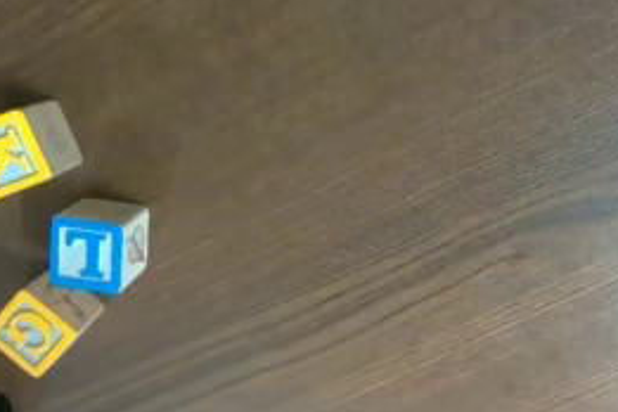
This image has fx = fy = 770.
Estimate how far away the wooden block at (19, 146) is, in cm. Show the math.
Actual span: about 3.0 cm
Opposite edges: (6, 114), (35, 184)
Span in the image = sqrt((35 - 6)^2 + (184 - 114)^2) = 76 px
Depth = focal length * actual span / span in the image = 770 * 3.0 / 76 = 30.4 cm
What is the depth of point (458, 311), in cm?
34.7
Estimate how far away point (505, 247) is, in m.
0.34
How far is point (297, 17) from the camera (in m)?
0.32
